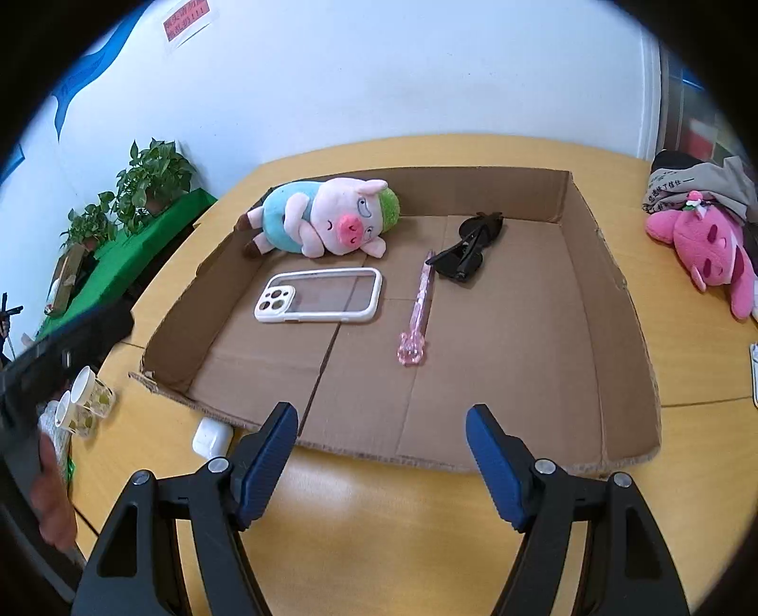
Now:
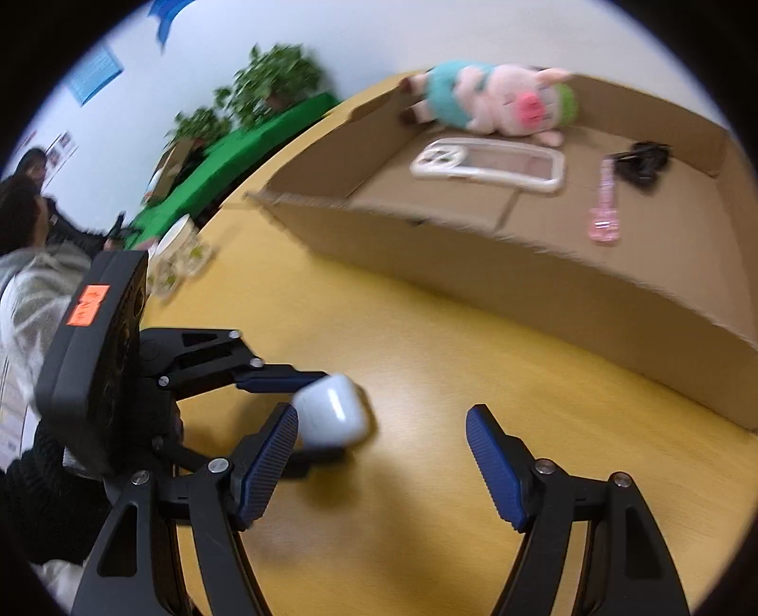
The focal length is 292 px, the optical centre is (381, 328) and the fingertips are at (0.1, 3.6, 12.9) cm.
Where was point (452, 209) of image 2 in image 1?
[286, 355]
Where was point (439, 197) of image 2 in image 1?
[277, 342]
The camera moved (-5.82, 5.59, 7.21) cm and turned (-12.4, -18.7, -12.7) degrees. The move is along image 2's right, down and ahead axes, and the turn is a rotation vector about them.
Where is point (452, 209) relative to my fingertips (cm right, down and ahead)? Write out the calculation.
In image 1: (286, 355)
Lens distortion: too large to triangulate
Estimated depth ~ 23.0 cm
Right of the camera ~ 6.1 cm
Down from the camera ~ -10.2 cm
Offset = (right, down, depth) - fingertips = (6.1, -10.2, 23.0) - (0.1, 3.6, 12.9) = (6.0, -13.8, 10.1) cm
Is that point where the fingertips would close? no
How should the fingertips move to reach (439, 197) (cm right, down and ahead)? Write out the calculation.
In image 1: (277, 342)
Lens distortion: too large to triangulate
Estimated depth ~ 24.4 cm
Right of the camera ~ 5.3 cm
Down from the camera ~ -12.0 cm
Offset = (right, down, depth) - fingertips = (5.3, -12.0, 24.4) - (0.1, 3.6, 12.9) = (5.2, -15.6, 11.5) cm
Is that point where the fingertips would close? no
